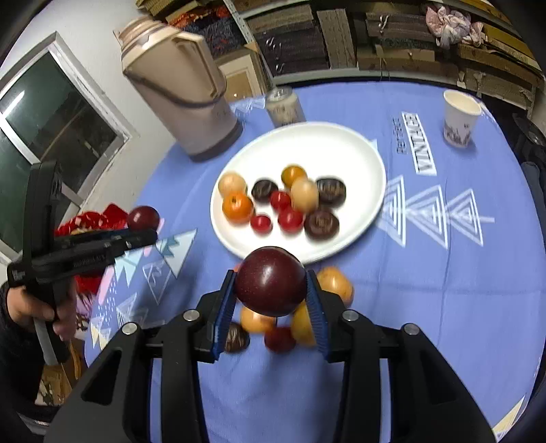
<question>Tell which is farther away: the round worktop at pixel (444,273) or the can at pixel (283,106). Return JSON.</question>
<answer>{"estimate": "can"}</answer>
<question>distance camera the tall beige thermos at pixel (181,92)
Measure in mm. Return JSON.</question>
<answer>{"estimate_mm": 315}</answer>
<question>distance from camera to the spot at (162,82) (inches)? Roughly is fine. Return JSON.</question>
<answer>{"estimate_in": 11}</answer>
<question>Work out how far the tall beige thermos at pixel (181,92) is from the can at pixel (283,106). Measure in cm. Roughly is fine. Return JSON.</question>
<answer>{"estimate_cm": 20}</answer>
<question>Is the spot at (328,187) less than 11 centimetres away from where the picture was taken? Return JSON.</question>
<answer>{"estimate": false}</answer>
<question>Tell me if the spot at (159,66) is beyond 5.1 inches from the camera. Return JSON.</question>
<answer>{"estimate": true}</answer>
